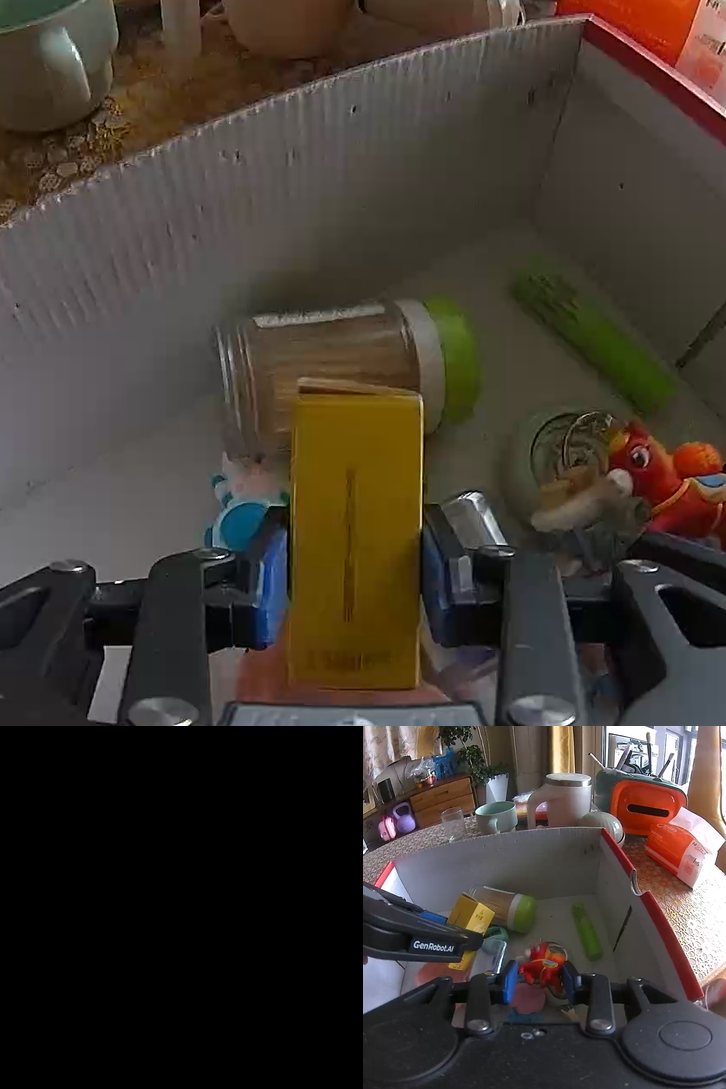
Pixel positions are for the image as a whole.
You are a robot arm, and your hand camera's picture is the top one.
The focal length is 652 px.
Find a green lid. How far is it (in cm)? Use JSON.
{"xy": [455, 357], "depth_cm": 19.6}
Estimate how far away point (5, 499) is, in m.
0.19
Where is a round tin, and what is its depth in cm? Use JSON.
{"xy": [559, 448], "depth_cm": 21.0}
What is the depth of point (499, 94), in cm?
20.6
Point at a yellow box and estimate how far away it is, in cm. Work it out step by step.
Position in the image: (356, 527)
Endpoints: (290, 533), (419, 534)
Apparent size = √((419 − 290)² + (534 − 533)²) = 129 px
Real size ≈ 2.6 cm
Depth = focal length × real size / apparent size = 652 × 2.6 / 129 = 13.1 cm
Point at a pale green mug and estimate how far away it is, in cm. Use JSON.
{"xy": [40, 41], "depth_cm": 24.5}
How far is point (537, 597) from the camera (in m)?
0.08
